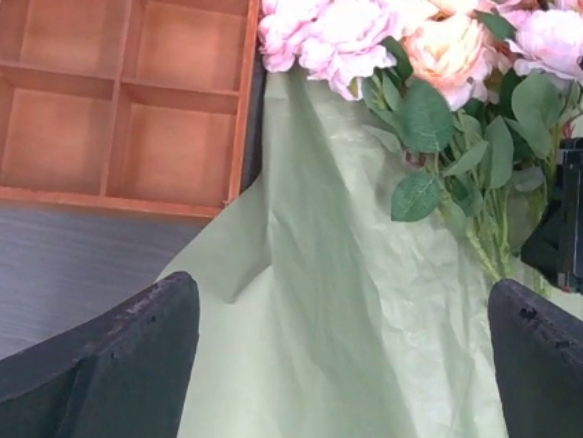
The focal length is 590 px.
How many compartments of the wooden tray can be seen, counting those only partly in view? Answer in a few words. Four compartments
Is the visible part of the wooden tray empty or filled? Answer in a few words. It is empty
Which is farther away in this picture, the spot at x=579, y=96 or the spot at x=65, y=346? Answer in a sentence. Checking the spot at x=579, y=96 against the spot at x=65, y=346, the farther from the camera turns out to be the spot at x=579, y=96.
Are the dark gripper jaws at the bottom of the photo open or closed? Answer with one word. Open
